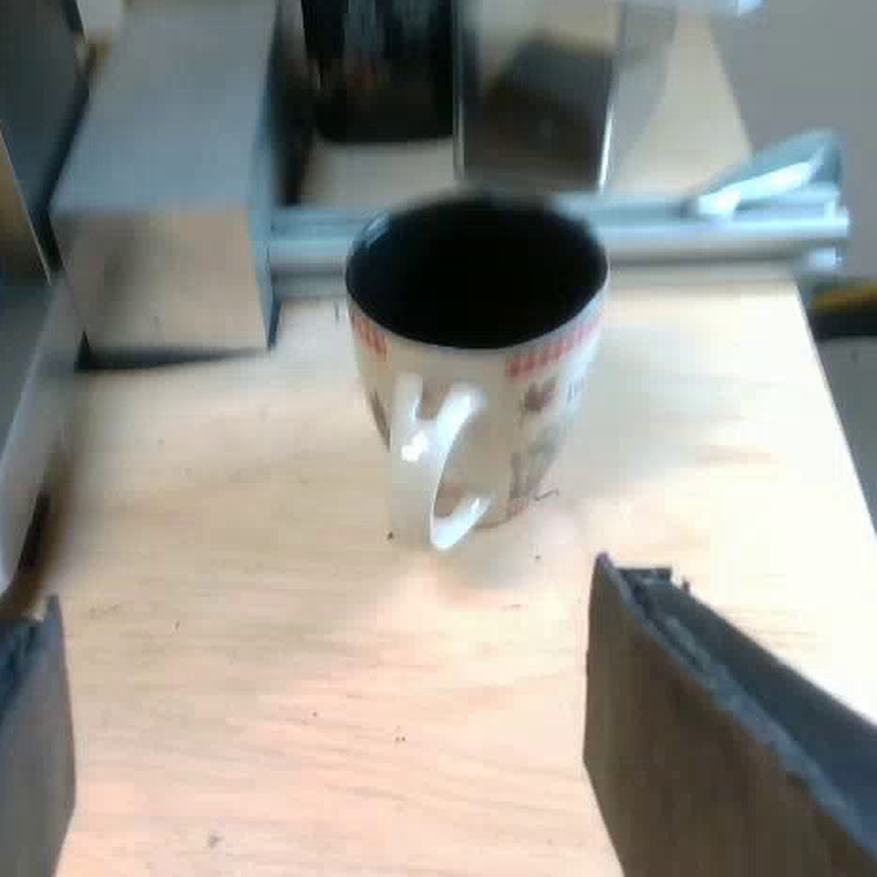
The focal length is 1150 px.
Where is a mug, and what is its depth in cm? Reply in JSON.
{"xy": [476, 366], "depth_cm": 33.8}
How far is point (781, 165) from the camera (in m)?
0.476
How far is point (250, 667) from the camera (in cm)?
38.6
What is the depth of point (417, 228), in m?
0.387
